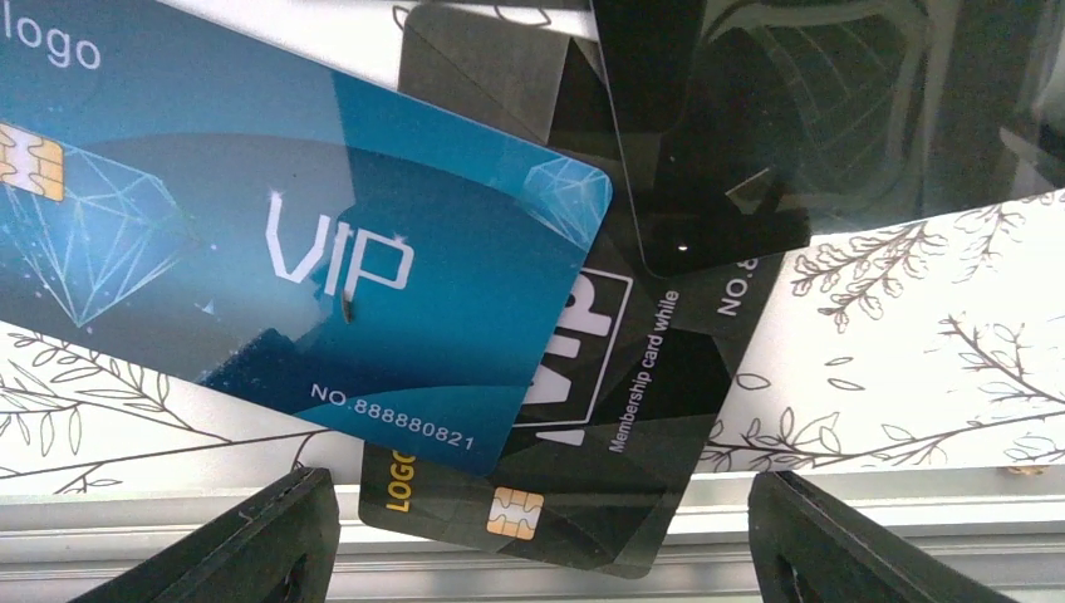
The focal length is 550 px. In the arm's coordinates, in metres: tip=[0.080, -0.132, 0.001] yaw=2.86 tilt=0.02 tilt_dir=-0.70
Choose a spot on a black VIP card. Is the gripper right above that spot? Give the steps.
Black VIP card: at (570, 508)
Where the gripper would land: (545, 496)
Offset right in the picture ≈ 0.004 m
Offset up in the picture ≈ -0.001 m
Picture right, in the arm's axes = (cos(yaw), sin(yaw)) = (cos(2.86), sin(2.86)) = (-0.961, 0.278)
Picture up, in the arm's axes = (-sin(yaw), cos(yaw)) = (-0.278, -0.961)
Move = offset right · picture right + offset up · picture up = 0.004 · (-0.961, 0.278) + (-0.001) · (-0.278, -0.961) = (-0.004, 0.002) m
Target = tip + move = (0.080, -0.132) + (-0.004, 0.002) = (0.076, -0.130) m
Distance to move = √((-0.004)² + 0.002²) = 0.004 m
Lined up (within 0.02 m)? 0.004 < 0.02, so yes
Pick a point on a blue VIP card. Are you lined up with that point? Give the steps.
Blue VIP card: at (283, 235)
Where the gripper would land: (545, 496)
Offset right in the picture ≈ -0.036 m
Offset up in the picture ≈ 0.049 m
Picture right, in the arm's axes = (cos(yaw), sin(yaw)) = (cos(2.86), sin(2.86)) = (-0.961, 0.278)
Picture up, in the arm's axes = (-sin(yaw), cos(yaw)) = (-0.278, -0.961)
Move = offset right · picture right + offset up · picture up = -0.036 · (-0.961, 0.278) + 0.049 · (-0.278, -0.961) = (0.021, -0.057) m
Target = tip + move = (0.080, -0.132) + (0.021, -0.057) = (0.101, -0.189) m
Distance to move = √(0.021² + (-0.057)²) = 0.061 m
Lined up (within 0.02 m)? 0.061 ≥ 0.02, so no
